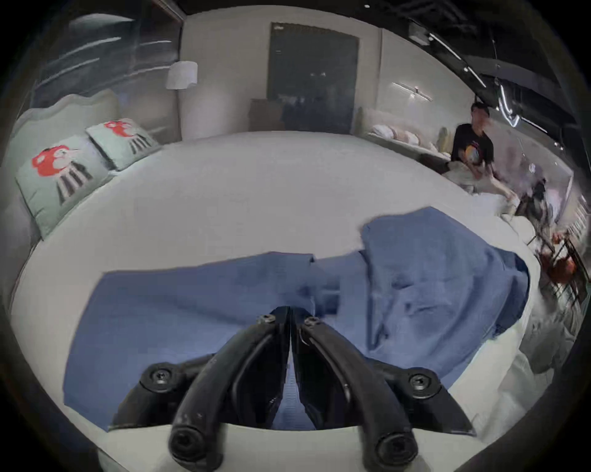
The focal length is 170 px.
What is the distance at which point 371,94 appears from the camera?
218.0 cm

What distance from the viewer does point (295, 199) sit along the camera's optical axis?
26.1cm

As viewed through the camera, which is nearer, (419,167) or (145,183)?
(145,183)

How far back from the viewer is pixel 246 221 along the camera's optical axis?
210 mm

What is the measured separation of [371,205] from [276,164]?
0.828 ft

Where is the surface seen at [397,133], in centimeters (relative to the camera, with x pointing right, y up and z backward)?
(160.6, 163.0, -216.2)

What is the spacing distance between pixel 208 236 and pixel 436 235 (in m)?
0.301

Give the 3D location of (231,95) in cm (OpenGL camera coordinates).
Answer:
(-94.4, 206.4, -190.3)

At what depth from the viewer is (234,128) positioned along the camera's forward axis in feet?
7.316

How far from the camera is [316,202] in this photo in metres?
0.255

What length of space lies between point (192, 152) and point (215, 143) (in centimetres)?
21.9

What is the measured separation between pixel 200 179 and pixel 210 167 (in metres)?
0.097

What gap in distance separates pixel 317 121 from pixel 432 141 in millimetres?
2805

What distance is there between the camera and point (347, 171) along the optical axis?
0.397 metres

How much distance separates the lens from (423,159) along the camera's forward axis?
1.417 meters

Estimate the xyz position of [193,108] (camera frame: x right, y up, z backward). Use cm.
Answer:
(-152.8, 191.8, -186.2)

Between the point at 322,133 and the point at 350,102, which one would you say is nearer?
the point at 322,133

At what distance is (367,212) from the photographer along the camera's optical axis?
24.4 centimetres

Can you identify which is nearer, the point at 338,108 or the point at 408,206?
the point at 408,206

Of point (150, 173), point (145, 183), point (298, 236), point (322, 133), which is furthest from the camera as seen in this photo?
point (322, 133)

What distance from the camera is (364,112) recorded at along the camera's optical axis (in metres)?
2.243

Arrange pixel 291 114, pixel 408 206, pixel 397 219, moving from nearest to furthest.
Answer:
pixel 397 219, pixel 408 206, pixel 291 114

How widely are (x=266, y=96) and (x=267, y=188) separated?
270.3 cm
